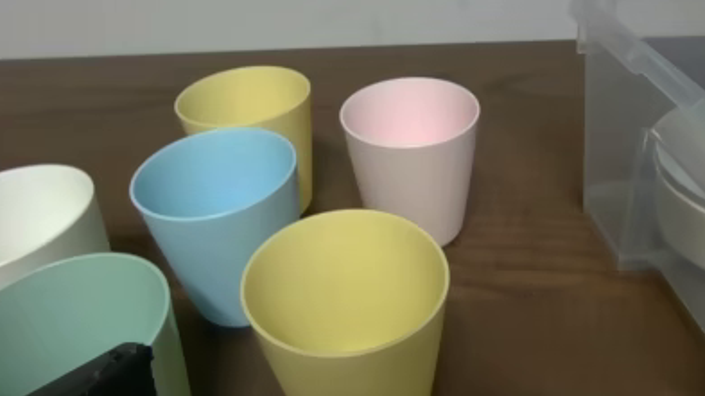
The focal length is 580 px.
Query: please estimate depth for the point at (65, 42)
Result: Close to 24.5 inches.
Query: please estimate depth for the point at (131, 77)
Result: Close to 22.7 inches.
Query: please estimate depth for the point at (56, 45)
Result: Close to 24.7 inches.
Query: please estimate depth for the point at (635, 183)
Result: Close to 11.2 inches.
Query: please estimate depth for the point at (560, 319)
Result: Close to 11.6 inches.
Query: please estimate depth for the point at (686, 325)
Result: Close to 11.1 inches.
